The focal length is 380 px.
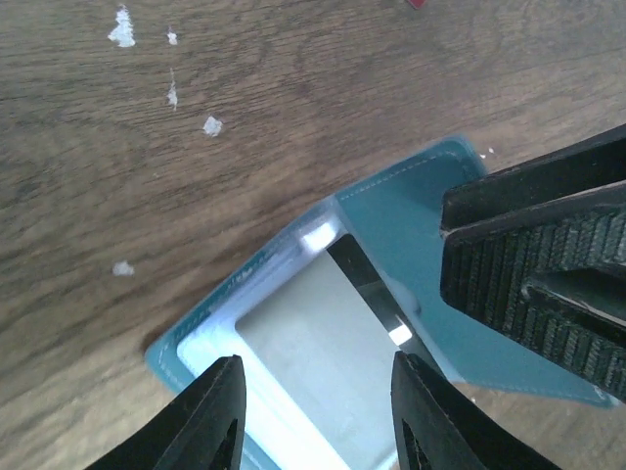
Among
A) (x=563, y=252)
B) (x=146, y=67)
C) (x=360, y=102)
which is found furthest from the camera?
(x=360, y=102)

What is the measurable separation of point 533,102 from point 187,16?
21.3cm

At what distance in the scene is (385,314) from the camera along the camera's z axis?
0.15 m

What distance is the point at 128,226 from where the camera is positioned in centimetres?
13.4

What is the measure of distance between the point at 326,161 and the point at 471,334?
0.09 metres

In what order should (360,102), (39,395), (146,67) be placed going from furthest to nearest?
(360,102), (146,67), (39,395)

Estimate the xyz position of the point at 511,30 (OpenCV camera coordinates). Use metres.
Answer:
(0.123, -0.132, 0.241)

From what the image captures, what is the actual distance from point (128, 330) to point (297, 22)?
14.7 cm

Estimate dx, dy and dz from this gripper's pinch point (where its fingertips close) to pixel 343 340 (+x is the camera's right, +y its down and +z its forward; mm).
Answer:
(9, 3, 47)

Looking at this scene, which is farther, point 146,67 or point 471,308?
point 146,67

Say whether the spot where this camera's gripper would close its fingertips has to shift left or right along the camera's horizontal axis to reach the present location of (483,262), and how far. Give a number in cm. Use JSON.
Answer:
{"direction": "right", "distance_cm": 3.0}

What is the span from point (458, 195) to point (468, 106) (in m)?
0.14

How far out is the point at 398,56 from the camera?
0.20 m

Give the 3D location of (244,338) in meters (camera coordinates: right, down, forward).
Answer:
(-0.025, 0.034, 0.130)

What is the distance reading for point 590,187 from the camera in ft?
0.29

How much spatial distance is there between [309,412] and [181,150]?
109mm

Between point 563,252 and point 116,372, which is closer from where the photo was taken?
point 563,252

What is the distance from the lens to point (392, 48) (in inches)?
7.70

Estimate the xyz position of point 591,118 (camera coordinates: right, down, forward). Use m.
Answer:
(0.198, -0.086, 0.273)

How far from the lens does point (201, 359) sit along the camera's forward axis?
12.9cm

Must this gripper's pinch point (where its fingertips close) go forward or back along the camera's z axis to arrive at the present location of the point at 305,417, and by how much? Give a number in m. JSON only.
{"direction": "forward", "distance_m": 0.044}

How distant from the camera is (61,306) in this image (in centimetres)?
12.4

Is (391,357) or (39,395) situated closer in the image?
(39,395)

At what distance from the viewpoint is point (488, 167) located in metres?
0.22

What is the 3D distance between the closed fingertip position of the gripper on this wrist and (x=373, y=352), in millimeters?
57

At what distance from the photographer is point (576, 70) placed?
0.27 metres

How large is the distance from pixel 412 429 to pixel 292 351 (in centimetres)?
6.0
